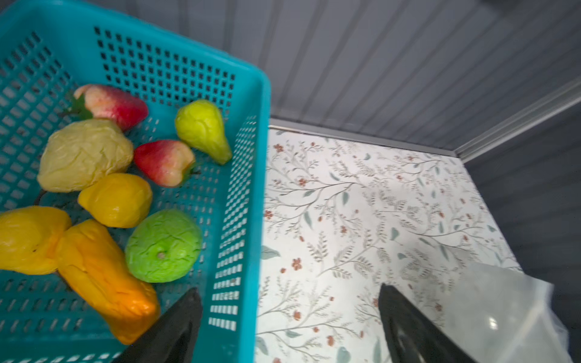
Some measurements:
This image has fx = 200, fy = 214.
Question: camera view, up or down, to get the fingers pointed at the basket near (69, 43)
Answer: Should be up.

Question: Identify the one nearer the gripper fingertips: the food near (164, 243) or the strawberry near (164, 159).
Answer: The food is nearer.

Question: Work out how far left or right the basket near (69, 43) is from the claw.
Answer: Something like 263 millimeters to the left.

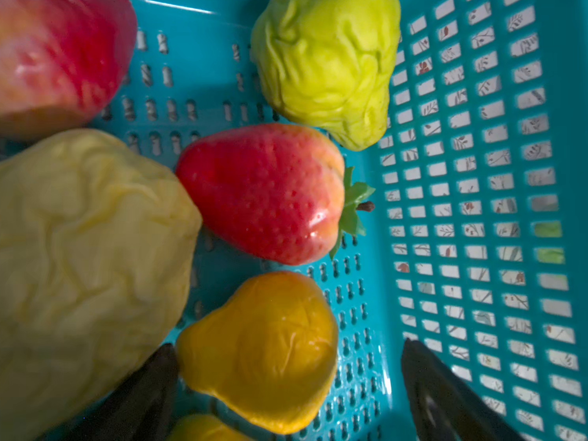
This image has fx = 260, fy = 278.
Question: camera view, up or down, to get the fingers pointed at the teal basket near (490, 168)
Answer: Should be up.

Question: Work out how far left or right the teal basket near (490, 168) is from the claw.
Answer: Something like 97 millimeters to the right.

